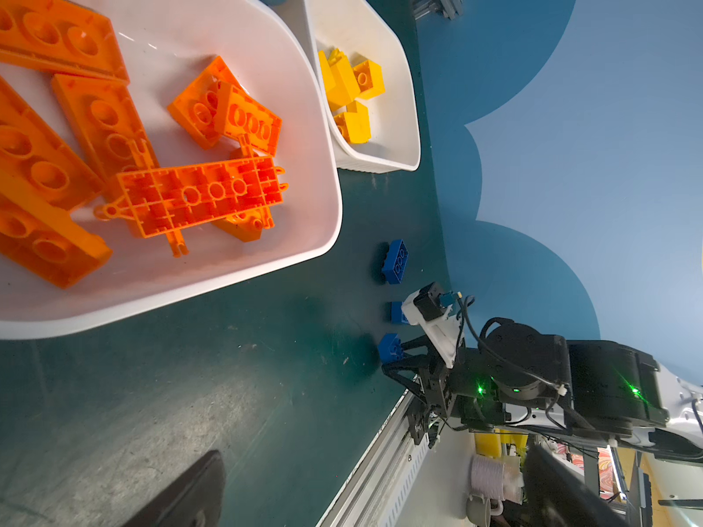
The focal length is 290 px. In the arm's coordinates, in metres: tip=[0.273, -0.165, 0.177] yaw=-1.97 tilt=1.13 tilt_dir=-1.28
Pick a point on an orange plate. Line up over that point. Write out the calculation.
Orange plate: at (47, 35)
Spot straight below the gripper: (132, 405)
Error right in the image ≈ -0.058 m
Error up in the image ≈ 0.179 m
Image right, in the arm's axes = (cos(yaw), sin(yaw)) = (cos(-1.97), sin(-1.97)) = (-0.389, -0.921)
Image up, in the arm's axes = (-sin(yaw), cos(yaw)) = (0.921, -0.389)
Move = error right * image right + error up * image up = -0.058 * (-0.389, -0.921) + 0.179 * (0.921, -0.389) = (0.187, -0.016) m
Target = tip + move = (0.273, -0.165) + (0.187, -0.016) = (0.460, -0.181) m
Length of the move = sqrt(0.187^2 + (-0.016)^2) = 0.188 m
Lined up before moving (within 0.02 m)? 0.188 >= 0.02, so no
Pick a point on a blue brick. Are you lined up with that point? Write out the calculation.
Blue brick: at (393, 269)
Spot straight below the gripper: (132, 405)
Error right in the image ≈ 0.315 m
Error up in the image ≈ 0.132 m
Image right, in the arm's axes = (cos(yaw), sin(yaw)) = (cos(-1.97), sin(-1.97)) = (-0.389, -0.921)
Image up, in the arm's axes = (-sin(yaw), cos(yaw)) = (0.921, -0.389)
Move = error right * image right + error up * image up = 0.315 * (-0.389, -0.921) + 0.132 * (0.921, -0.389) = (-0.001, -0.341) m
Target = tip + move = (0.273, -0.165) + (-0.001, -0.341) = (0.272, -0.506) m
Length of the move = sqrt((-0.001)^2 + (-0.341)^2) = 0.341 m
Lined up (within 0.02 m)? 0.341 >= 0.02, so no
